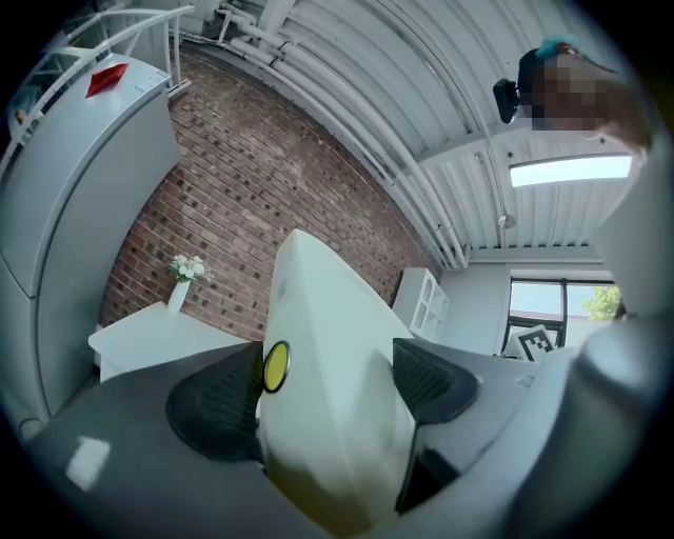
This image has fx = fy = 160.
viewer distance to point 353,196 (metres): 1.39
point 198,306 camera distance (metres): 0.74
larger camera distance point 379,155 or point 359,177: point 359,177
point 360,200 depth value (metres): 1.44
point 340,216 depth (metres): 1.31
